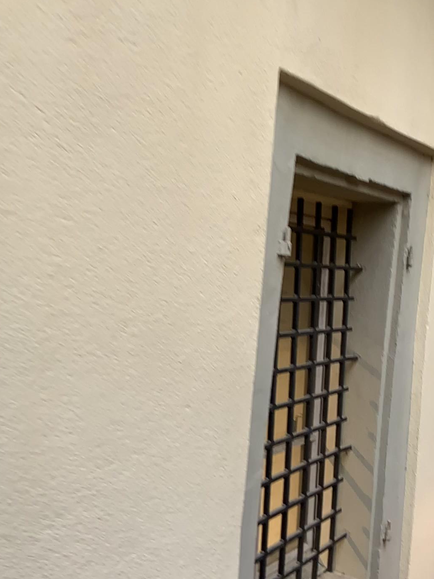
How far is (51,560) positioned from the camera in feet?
3.47

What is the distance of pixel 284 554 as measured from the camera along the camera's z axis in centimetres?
210

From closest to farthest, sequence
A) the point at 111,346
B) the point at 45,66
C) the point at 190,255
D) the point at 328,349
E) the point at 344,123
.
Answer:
the point at 45,66
the point at 111,346
the point at 190,255
the point at 344,123
the point at 328,349

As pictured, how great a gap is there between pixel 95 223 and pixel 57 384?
0.83 feet

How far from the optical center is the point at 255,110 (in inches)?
55.4

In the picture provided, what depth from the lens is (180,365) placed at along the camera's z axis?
1.28m

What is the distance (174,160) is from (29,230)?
340 mm

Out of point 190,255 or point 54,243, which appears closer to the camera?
point 54,243

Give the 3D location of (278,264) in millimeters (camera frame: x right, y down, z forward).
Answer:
(156, -63, 1708)

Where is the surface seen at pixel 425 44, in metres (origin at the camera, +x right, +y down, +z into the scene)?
(0.70, -0.82, 2.20)

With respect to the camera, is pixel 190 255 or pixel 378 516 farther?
pixel 378 516

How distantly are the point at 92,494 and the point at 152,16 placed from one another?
0.80 meters

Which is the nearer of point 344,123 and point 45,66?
point 45,66

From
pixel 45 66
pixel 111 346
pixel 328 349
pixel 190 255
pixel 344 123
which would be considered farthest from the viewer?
pixel 328 349

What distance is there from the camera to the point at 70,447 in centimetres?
107

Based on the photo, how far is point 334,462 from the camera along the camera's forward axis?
2.40 meters

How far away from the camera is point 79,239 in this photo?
1035 millimetres

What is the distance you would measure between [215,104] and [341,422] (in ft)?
4.76

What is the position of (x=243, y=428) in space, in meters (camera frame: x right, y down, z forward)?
(0.06, 0.31, 1.49)

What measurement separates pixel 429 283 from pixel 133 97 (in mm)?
1695

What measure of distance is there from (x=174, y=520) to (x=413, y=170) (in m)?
1.52

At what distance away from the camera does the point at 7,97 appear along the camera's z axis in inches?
35.6

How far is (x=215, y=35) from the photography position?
126cm
